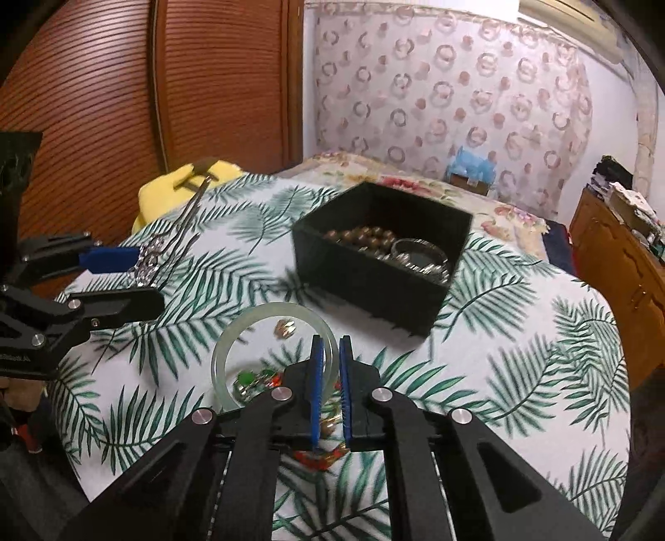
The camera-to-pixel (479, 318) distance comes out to 20 cm.
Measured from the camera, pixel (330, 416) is 14 cm away.
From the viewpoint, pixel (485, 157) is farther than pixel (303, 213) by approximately 122 cm.
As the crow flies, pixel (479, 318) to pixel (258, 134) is 123 cm.
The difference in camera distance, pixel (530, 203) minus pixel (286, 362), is 132 cm.
